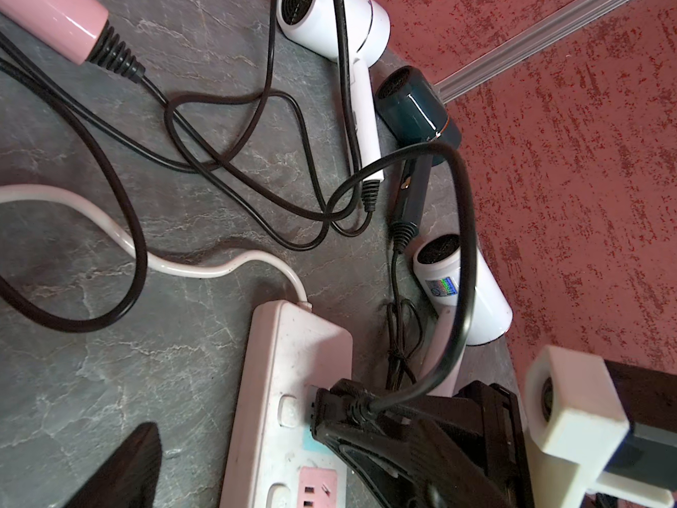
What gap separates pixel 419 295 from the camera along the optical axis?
0.440 meters

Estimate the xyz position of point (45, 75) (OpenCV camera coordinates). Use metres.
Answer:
(-0.148, -0.085, 0.149)

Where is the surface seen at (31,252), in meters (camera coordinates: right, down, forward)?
(-0.143, 0.000, 0.139)

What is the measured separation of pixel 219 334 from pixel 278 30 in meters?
0.288

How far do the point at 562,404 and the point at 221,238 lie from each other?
0.191m

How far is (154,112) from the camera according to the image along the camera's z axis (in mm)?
205

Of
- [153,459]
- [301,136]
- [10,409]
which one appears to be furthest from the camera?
[301,136]

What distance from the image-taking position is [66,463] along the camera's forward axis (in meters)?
0.136

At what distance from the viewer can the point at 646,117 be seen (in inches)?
24.06

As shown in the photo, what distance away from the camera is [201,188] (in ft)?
0.727

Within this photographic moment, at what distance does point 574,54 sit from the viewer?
2.163 feet

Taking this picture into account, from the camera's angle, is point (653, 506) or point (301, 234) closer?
point (653, 506)

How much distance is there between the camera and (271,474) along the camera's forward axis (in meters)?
0.183

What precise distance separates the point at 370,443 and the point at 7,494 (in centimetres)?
16.1

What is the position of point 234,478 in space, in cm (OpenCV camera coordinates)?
(-5.7, 11.3, 18.2)

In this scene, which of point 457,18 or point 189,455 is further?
point 457,18

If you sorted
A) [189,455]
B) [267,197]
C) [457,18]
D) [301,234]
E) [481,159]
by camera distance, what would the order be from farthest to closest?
1. [481,159]
2. [457,18]
3. [301,234]
4. [267,197]
5. [189,455]

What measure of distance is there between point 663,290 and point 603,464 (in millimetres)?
600

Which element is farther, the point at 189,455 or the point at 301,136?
the point at 301,136

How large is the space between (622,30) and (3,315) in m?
0.855

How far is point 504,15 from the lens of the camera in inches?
24.13

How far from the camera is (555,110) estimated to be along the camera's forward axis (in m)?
0.676

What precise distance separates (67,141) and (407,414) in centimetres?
23.0
